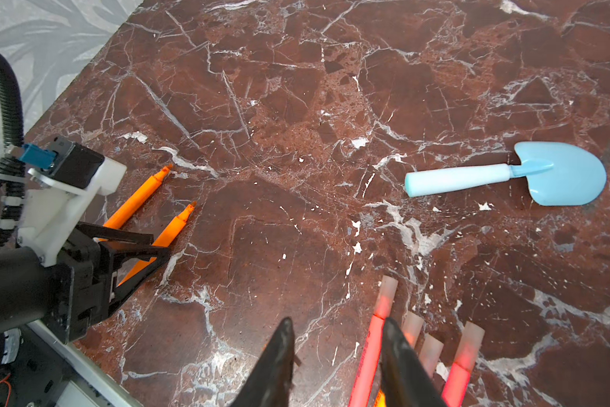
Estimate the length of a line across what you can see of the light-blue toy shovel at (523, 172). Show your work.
Real span ≈ 16.5 cm
Edges: (440, 169), (606, 176)
Span in the image = √((606 - 440)² + (176 - 169)²) = 166 px
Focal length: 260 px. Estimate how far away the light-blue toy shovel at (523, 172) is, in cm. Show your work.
Distance from the camera = focal length · real span / span in the image = 260 · 16.5 / 166 = 25.8 cm
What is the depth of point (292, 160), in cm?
34.4
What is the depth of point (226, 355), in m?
0.270
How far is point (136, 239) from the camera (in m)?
0.307
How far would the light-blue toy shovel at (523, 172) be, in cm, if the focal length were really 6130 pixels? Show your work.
Distance from the camera = focal length · real span / span in the image = 6130 · 16.5 / 166 = 609.3 cm
